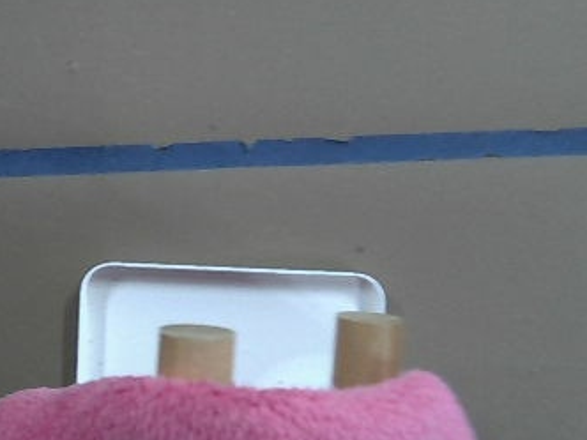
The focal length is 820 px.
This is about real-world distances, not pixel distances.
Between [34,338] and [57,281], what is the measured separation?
0.072 ft

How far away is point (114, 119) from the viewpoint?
0.285 metres

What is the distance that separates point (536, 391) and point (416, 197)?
8.4cm

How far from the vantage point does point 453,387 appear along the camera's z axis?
30.6cm

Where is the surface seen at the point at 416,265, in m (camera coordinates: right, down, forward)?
(0.044, 0.017, 0.302)

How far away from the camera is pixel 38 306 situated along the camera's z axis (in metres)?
0.283

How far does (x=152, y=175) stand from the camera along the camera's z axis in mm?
288

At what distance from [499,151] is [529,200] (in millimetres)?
21

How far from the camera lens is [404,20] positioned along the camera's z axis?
29.9 centimetres

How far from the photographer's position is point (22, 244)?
0.281 meters

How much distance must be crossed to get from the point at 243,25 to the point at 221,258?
8.2 centimetres

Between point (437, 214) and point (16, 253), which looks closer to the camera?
point (16, 253)

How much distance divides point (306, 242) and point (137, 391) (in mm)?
140

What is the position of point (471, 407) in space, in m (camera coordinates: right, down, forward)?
(0.064, 0.069, 0.307)

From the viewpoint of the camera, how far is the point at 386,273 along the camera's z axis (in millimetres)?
301

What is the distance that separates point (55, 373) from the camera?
0.931ft

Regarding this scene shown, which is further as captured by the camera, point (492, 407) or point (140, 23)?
point (492, 407)

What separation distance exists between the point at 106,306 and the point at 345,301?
0.085 m

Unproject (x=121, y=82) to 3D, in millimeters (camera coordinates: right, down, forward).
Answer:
(-60, -48, 285)

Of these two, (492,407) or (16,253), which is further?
(492,407)

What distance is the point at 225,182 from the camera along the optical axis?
0.956 ft
